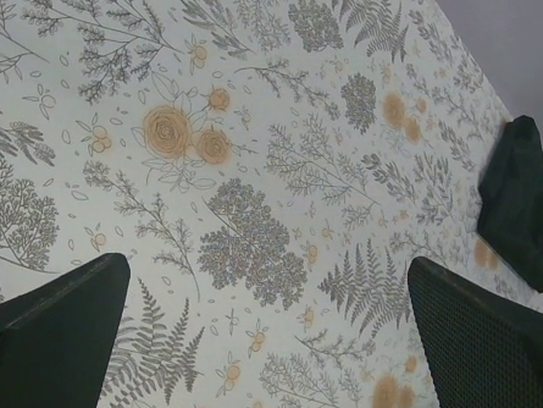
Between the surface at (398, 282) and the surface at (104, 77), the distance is 0.374 m.
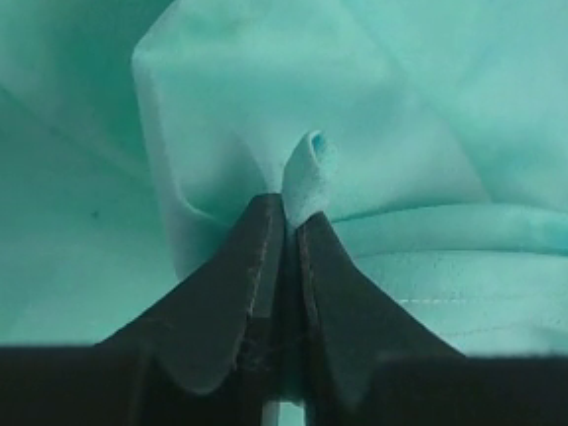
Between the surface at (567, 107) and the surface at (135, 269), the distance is 0.148 m.
